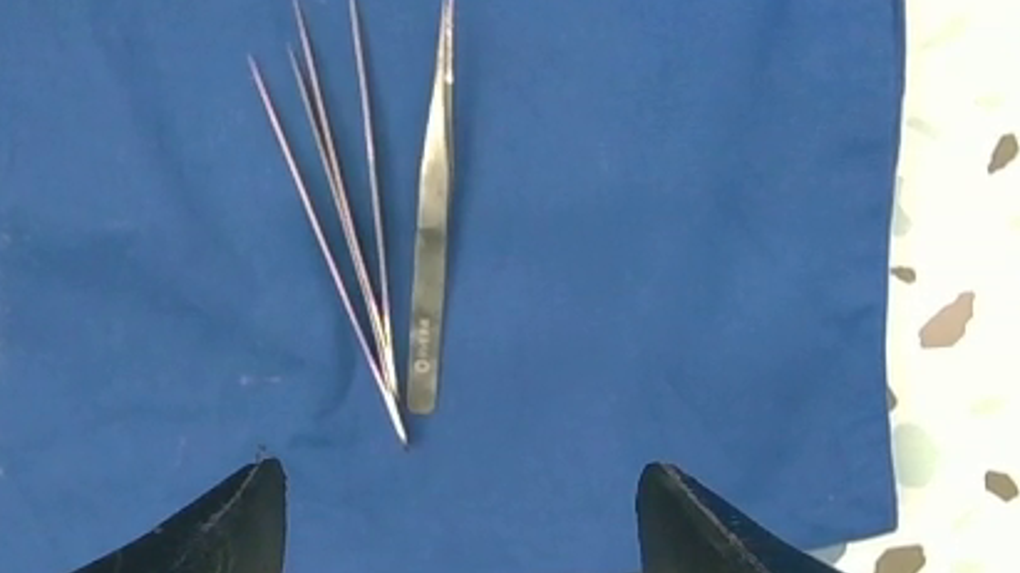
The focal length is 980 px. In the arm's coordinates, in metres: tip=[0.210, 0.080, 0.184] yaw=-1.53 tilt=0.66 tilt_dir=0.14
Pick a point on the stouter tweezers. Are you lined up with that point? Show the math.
Stouter tweezers: at (435, 182)
Spot straight below the gripper: (506, 308)
Error right in the image ≈ -0.022 m
Error up in the image ≈ 0.040 m
Image right, in the arm's axes = (cos(yaw), sin(yaw)) = (cos(-1.53), sin(-1.53)) = (0.041, -0.999)
Image up, in the arm's axes = (-sin(yaw), cos(yaw)) = (0.999, 0.041)
Move = error right × image right + error up × image up = -0.022 × (0.041, -0.999) + 0.040 × (0.999, 0.041) = (0.039, 0.024) m
New position = tip + move = (0.210, 0.080) + (0.039, 0.024) = (0.249, 0.104) m
Length of the move = √(0.039² + 0.024²) = 0.046 m
Lined up (within 0.02 m)? 0.046 ≥ 0.02, so no
